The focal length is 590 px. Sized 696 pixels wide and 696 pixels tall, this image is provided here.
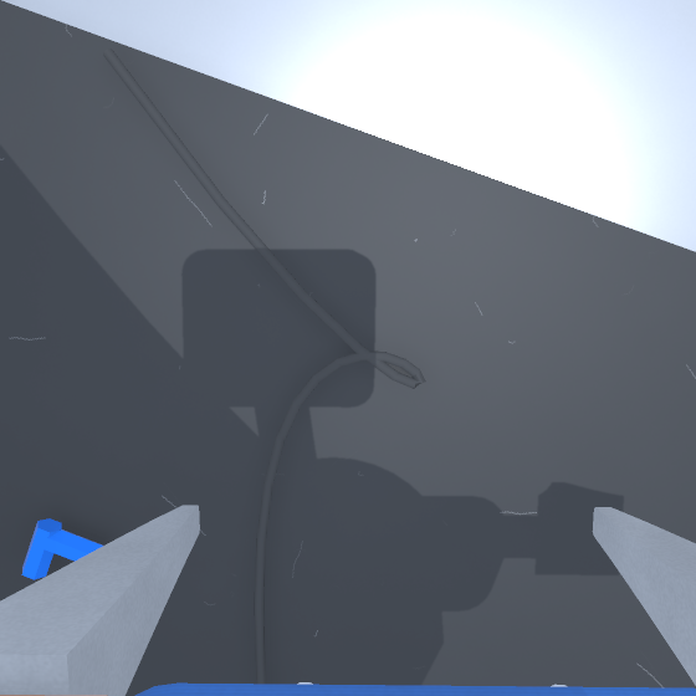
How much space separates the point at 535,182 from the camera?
0.171 metres

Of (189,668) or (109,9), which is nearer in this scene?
(109,9)

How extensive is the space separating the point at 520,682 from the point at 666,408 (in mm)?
100

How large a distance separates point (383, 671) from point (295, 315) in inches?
4.72

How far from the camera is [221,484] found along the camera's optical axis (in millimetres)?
186

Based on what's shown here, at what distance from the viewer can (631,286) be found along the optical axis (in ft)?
0.569

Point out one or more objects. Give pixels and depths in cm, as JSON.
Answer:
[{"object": "hex key", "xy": [52, 543], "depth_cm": 18.3}]

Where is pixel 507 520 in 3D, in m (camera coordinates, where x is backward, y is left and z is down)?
(-0.184, -0.050, 0.054)

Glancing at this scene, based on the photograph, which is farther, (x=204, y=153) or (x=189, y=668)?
(x=189, y=668)

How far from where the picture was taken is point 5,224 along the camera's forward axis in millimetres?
177

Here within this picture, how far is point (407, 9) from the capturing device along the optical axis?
0.166m

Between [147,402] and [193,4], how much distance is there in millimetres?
117

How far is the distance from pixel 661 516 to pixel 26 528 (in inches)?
7.91

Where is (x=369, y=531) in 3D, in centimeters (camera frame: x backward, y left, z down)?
(-18.6, -0.7, 5.8)

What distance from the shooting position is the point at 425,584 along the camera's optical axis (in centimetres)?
18.8

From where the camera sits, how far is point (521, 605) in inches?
7.40

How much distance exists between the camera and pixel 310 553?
0.617 feet
